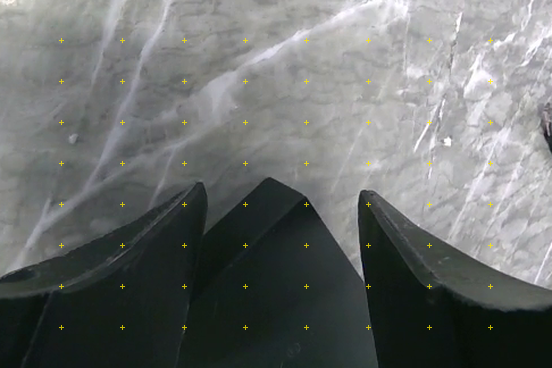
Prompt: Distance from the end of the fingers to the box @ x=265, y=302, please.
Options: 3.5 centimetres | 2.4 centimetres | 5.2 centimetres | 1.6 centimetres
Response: 3.5 centimetres

